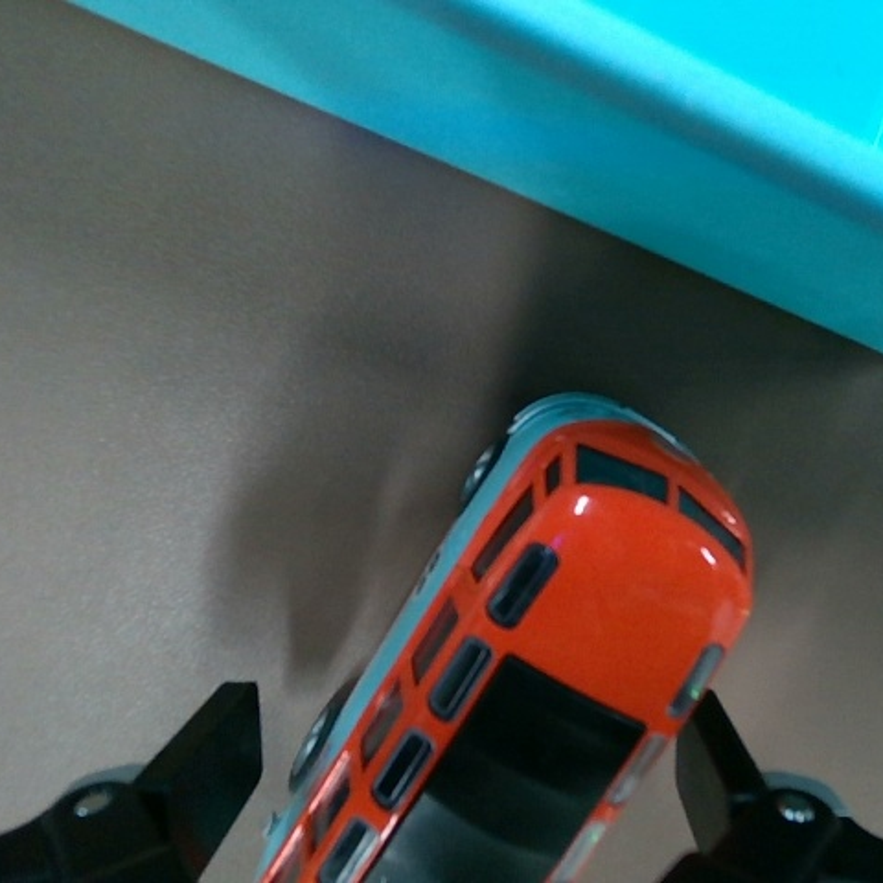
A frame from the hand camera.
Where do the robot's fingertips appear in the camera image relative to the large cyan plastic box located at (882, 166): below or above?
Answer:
Below.
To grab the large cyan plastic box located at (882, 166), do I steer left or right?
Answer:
Right.
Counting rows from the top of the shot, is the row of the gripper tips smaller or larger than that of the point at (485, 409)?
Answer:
Larger.
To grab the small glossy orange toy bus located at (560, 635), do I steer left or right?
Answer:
Right.
